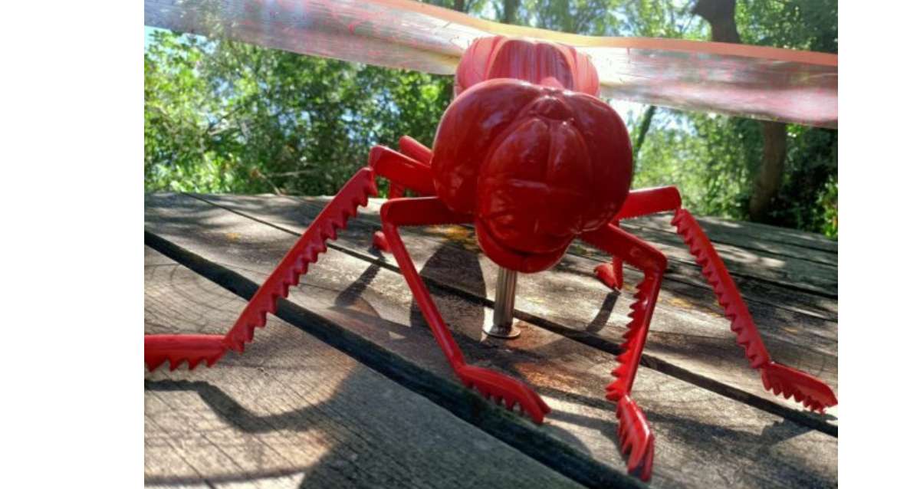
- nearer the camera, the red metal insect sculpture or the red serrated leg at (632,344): the red metal insect sculpture
